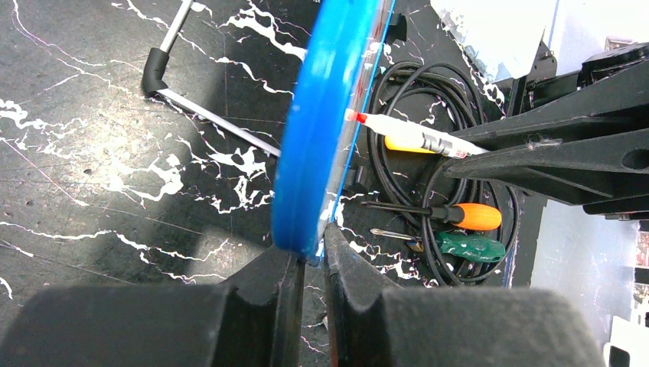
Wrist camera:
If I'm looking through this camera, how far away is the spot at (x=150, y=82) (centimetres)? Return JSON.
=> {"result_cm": 19.9}
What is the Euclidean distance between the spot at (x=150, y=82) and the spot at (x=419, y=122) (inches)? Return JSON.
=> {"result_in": 9.4}
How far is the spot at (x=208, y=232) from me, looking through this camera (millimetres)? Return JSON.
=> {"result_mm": 214}
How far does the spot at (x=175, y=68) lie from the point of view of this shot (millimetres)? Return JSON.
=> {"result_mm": 208}
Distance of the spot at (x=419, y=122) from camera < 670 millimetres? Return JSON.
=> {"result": true}
